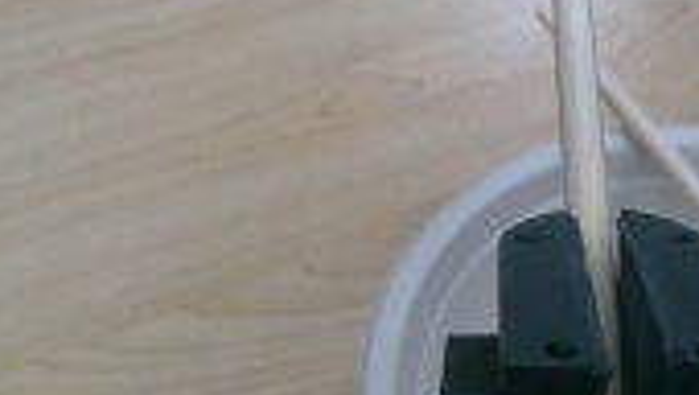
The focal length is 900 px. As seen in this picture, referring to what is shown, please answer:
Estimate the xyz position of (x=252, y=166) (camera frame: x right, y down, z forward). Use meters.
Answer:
(-0.026, -0.008, 0.264)

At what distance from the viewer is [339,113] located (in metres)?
0.276

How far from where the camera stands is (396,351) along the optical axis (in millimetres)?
168

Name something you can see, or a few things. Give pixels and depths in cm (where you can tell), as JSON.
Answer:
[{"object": "chopstick", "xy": [569, 14]}, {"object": "table", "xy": [47, 55], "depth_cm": 29.9}]

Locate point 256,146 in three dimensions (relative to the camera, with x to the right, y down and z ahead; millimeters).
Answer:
(-25, -15, 269)

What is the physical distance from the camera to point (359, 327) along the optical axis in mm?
227

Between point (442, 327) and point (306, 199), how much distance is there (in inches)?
3.27

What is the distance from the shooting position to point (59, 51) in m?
0.300

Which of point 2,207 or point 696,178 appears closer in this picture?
point 696,178

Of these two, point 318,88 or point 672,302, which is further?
point 318,88

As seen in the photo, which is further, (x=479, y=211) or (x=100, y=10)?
(x=100, y=10)

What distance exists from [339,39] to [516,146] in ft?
0.235

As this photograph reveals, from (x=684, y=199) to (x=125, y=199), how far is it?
151mm

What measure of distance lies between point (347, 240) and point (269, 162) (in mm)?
37

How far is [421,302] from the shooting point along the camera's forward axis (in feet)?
0.579

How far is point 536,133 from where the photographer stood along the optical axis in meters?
0.265

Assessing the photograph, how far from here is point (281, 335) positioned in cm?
22.8

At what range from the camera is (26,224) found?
0.256 meters
